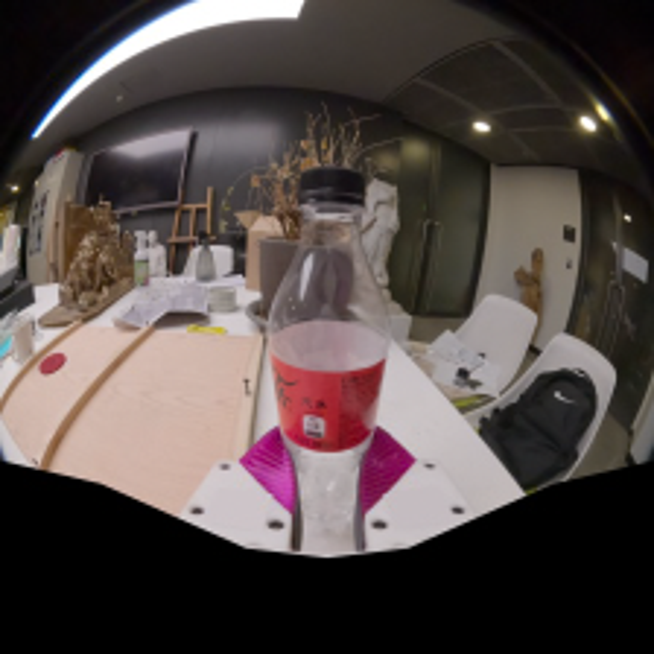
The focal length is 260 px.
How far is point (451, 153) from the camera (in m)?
2.641
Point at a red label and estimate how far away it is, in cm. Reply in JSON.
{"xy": [322, 413], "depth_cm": 9.3}
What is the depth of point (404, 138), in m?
2.449
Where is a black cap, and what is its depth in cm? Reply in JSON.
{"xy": [322, 182], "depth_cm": 8.0}
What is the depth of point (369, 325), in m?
0.088
